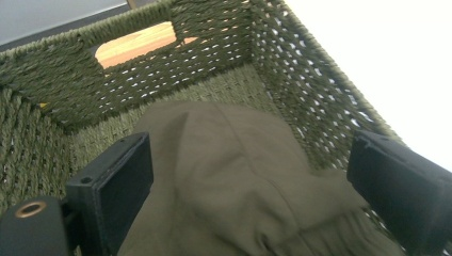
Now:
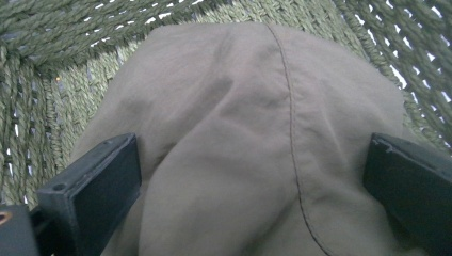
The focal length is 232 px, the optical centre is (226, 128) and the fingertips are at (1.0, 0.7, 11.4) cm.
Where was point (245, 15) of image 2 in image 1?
[206, 92]
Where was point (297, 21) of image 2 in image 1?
[239, 96]
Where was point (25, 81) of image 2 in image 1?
[58, 138]
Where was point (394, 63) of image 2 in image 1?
[296, 123]
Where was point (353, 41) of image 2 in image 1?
[274, 108]
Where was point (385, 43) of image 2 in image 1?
[290, 112]
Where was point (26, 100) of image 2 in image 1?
[59, 151]
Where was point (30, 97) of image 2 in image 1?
[61, 148]
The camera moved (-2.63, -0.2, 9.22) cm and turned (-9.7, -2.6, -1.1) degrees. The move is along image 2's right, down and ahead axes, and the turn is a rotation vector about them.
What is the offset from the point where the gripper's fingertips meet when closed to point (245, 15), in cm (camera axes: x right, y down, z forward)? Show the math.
Match in image 1: (206, 92)
Lens distortion: small
Corrected for the turn = (206, 92) rotated by (9.7, 2.6, 1.1) degrees = (217, 50)
Shift in y = 50 - 15 = 35 px
Pixels from centre = 50 - 128 = -78 px
Depth = (focal length × move down - pixels from centre × move ahead) / shift = (232 × (-0.2) - (-78) × 9.22) / 35 = (-46.4 - (-719.16)) / 35 = 672.76 / 35 = 19.2 cm
Right of the camera = (x - centre x) × depth / focal length = (245 - 226) × 19.2 / 232 = 1.6 cm
Down from the camera = (y - centre y) × depth / focal length = (15 - 128) × 19.2 / 232 = -9.4 cm
Offset = (right, down, depth) - fingertips = (1.6, -9.4, 19.2) - (1.0, 0.7, 11.4) = (0.6, -10.1, 7.8) cm
Between the fingers? no
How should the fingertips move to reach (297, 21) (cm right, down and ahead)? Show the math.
Match in image 1: (239, 96)
Lens distortion: small
Corrected for the turn = (239, 96) rotated by (9.7, 2.6, 1.1) degrees = (251, 55)
Shift in x = 251 - 297 = -46 px
Pixels from centre = 251 - 226 = 25 px
Depth = (focal length × move right - pixels from centre × move ahead) / shift = (232 × (-2.63) - 25 × 9.22) / (-46) = (-610.16 - 230.5) / (-46) = -840.66 / (-46) = 18.3 cm
Right of the camera = (x - centre x) × depth / focal length = (297 - 226) × 18.3 / 232 = 5.6 cm
Down from the camera = (y - centre y) × depth / focal length = (21 - 128) × 18.3 / 232 = -8.4 cm
Offset = (right, down, depth) - fingertips = (5.6, -8.4, 18.3) - (1.0, 0.7, 11.4) = (4.6, -9.1, 6.9) cm
Between the fingers? no
